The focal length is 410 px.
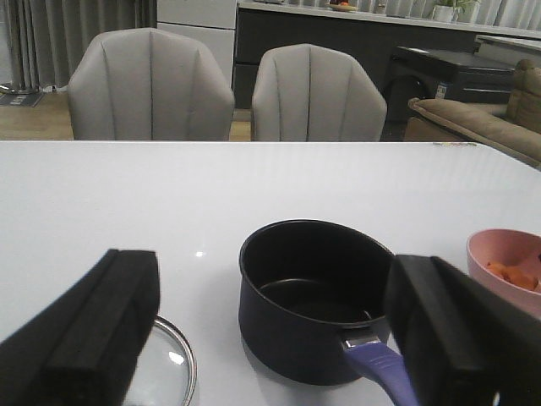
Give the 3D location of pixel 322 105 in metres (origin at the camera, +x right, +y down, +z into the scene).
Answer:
(0.179, -0.276, 1.450)

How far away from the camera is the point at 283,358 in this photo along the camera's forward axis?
15.15 inches

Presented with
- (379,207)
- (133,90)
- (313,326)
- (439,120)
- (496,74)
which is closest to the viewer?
(313,326)

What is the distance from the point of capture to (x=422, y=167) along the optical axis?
36.94 inches

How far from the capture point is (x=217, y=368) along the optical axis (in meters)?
0.400

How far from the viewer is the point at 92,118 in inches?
47.68

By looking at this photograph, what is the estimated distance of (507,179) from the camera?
3.052 ft

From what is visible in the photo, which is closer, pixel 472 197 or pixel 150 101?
pixel 472 197

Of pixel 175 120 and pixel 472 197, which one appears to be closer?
pixel 472 197

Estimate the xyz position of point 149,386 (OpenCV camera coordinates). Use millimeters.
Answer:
(-110, 182, 376)

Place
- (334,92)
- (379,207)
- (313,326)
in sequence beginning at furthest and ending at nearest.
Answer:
(334,92)
(379,207)
(313,326)

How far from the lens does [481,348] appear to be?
0.245ft

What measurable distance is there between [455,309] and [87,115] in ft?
4.154

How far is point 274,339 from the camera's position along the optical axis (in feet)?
1.248

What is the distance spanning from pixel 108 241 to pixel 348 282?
0.322m

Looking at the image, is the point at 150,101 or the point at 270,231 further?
the point at 150,101

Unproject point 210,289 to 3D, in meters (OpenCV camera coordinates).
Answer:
(-0.072, 0.126, 0.495)

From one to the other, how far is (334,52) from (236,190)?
2.984 feet

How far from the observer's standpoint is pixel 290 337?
368 millimetres

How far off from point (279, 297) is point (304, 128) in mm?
1039

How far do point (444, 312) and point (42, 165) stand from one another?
2.620 feet

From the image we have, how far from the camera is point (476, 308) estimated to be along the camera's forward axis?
7.9 cm

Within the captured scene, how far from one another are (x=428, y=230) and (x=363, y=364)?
424 mm
